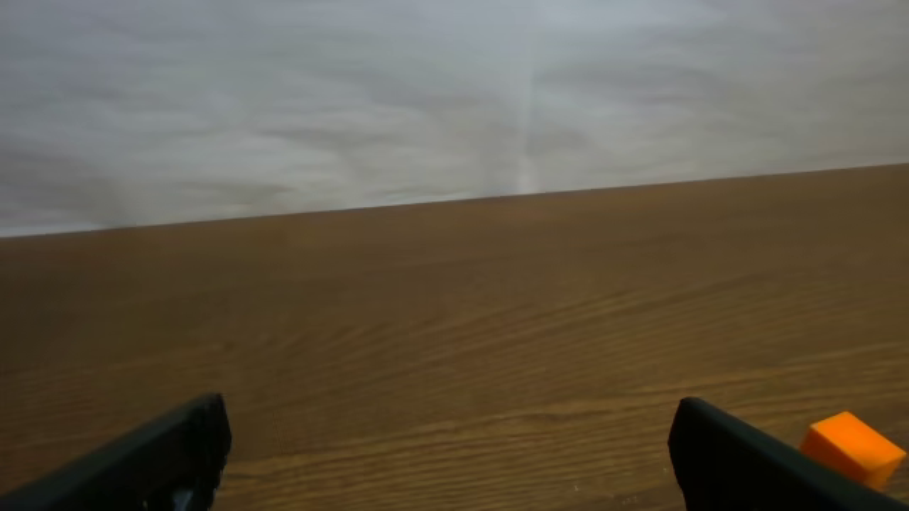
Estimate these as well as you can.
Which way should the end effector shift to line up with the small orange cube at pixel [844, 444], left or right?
Right

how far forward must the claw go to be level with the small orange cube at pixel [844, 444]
Roughly 9.7 cm

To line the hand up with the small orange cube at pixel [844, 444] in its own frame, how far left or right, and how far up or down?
Right by 18.6 cm, then down by 10.4 cm

